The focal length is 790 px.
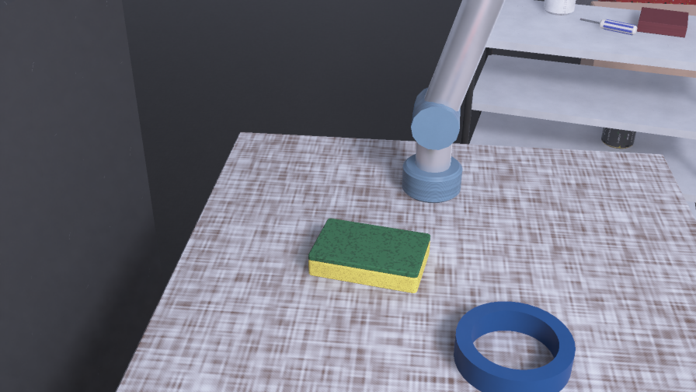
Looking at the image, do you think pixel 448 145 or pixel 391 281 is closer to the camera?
pixel 391 281

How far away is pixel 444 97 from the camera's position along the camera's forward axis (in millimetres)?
864

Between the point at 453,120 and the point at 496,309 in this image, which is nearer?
the point at 496,309

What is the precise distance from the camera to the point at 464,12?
0.819 metres

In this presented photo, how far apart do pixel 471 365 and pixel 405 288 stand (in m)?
0.133

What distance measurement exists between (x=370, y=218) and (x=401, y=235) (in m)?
0.082

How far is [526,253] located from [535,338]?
0.441 ft

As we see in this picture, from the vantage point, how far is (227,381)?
0.676 m

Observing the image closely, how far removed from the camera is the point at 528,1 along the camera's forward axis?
1.838 meters

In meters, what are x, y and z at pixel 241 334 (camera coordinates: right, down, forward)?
(-0.098, 0.128, 0.727)

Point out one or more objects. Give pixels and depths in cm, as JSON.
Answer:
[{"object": "sponge", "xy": [370, 255], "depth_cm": 79.0}]

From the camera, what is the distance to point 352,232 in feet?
2.703

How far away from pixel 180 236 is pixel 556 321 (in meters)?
1.735

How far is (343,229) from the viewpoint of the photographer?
83.0 cm

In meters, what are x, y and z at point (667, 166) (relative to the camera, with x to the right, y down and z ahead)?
(0.407, -0.037, 1.001)

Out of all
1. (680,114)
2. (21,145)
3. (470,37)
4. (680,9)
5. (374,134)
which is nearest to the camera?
(21,145)

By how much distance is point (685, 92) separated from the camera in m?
1.751

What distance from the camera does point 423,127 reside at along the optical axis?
877 millimetres
